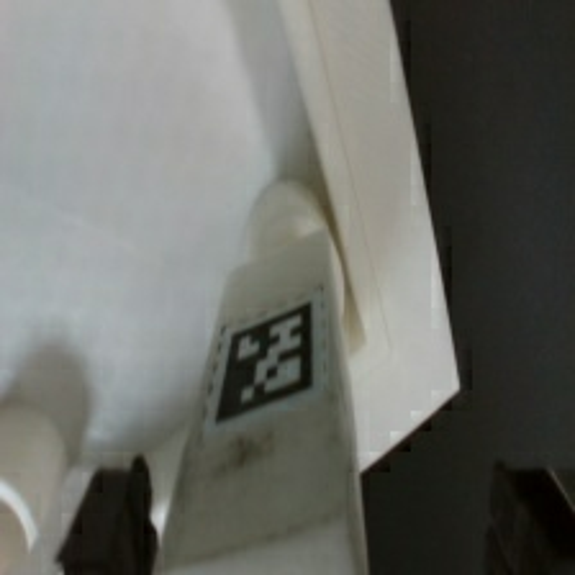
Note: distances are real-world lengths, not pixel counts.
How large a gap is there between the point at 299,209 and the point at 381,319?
0.035 metres

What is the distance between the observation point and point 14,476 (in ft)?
0.474

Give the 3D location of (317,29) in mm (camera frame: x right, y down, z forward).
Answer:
(7, -40, 115)

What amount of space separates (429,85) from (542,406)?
10.4 centimetres

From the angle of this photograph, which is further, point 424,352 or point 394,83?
point 424,352

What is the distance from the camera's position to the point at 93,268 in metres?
0.151

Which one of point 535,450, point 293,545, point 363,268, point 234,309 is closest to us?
point 293,545

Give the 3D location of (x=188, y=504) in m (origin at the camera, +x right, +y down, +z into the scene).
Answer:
(-0.018, 0.022, 0.072)

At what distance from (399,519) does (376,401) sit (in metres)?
0.065

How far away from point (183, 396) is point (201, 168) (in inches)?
2.14

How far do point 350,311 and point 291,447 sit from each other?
7.3 cm

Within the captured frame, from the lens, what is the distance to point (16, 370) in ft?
0.513

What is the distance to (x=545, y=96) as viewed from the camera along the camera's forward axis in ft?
0.506

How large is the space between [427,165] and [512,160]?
0.112 ft

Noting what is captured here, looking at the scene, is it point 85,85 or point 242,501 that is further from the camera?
point 85,85

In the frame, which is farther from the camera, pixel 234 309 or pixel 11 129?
pixel 11 129

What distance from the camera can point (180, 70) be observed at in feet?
0.454

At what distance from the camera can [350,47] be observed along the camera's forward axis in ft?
0.383

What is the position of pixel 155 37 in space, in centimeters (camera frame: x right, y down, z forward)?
(-4.5, -4.6, 13.5)

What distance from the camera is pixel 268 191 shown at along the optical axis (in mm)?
146

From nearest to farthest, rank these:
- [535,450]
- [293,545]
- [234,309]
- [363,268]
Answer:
[293,545] → [234,309] → [363,268] → [535,450]

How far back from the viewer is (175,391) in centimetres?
16.5

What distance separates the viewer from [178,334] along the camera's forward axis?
15.9cm
